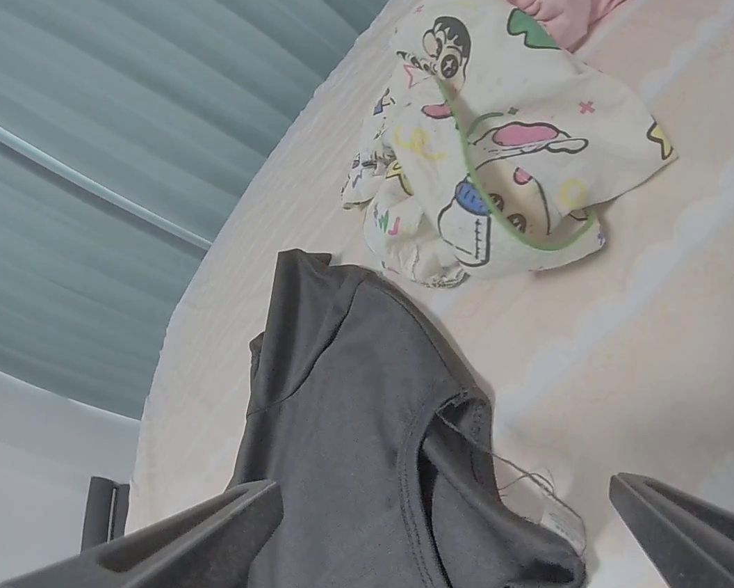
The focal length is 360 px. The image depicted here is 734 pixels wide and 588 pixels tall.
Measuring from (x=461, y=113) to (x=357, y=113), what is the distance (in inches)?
16.43

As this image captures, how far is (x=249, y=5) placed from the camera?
1.058m

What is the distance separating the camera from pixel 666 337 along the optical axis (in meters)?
0.101

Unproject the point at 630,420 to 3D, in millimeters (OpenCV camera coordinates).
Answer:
(91, 45, 101)

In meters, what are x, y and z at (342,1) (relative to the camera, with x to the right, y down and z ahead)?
(-0.130, -1.043, 1.102)

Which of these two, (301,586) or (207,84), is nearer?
(301,586)

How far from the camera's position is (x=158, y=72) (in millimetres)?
1132

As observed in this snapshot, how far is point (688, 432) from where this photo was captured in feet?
0.273

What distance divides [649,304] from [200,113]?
5.042 feet

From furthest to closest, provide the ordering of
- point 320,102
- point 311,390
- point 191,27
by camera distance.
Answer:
point 191,27
point 320,102
point 311,390

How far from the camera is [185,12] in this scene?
1.024 metres

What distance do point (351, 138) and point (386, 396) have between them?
0.403 m

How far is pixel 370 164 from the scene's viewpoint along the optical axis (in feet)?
0.866

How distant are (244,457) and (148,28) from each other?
146.4 centimetres

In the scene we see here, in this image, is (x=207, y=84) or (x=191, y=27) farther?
(x=207, y=84)

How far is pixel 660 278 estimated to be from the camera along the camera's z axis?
0.360 ft

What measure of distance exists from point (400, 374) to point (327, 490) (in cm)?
9.5

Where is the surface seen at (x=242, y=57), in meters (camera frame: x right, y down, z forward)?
(-0.479, -0.845, 1.168)

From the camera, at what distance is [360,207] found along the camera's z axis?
0.350m

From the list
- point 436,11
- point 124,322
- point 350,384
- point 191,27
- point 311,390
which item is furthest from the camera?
point 124,322

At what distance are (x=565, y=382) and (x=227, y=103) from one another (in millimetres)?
1494

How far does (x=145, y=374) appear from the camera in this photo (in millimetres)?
2052

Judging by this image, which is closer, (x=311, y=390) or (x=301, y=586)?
(x=301, y=586)
